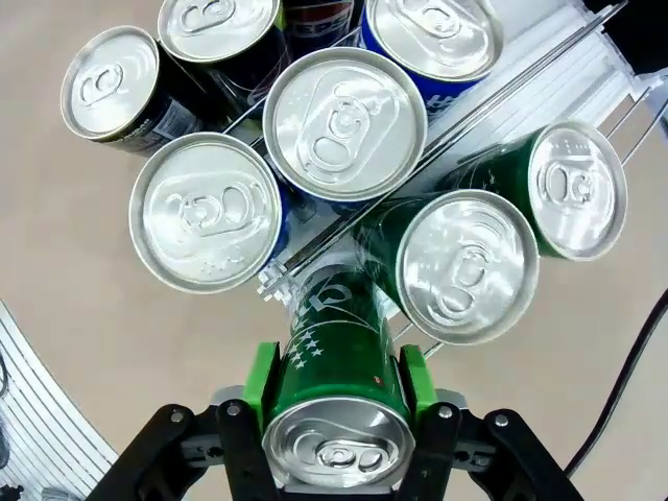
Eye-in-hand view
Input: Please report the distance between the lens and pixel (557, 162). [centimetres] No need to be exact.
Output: ~11 cm.
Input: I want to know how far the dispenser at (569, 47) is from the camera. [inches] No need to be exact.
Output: ~9 in.
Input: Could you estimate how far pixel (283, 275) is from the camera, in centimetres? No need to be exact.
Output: ~25 cm.
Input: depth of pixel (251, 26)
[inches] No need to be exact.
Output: ~5 in.
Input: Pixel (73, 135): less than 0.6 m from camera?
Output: Yep.
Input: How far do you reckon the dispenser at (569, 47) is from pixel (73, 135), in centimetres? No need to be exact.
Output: ~43 cm.
